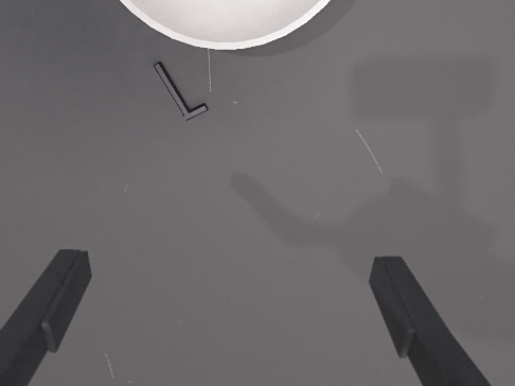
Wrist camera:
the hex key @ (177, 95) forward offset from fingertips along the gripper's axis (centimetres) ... 11.9
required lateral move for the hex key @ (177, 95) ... left
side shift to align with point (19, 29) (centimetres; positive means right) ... -11.4
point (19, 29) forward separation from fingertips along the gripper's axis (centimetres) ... 12.5
